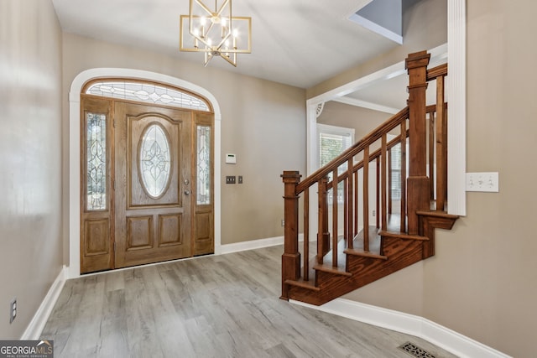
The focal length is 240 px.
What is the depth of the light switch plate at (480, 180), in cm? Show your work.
Endpoints: (465, 182), (498, 182)
True size ≈ 20.4 cm
Apparent size = 498 - 465 = 33 px
Distance = focal length × true size / apparent size = 240 × 20.4 / 33 = 148.4 cm
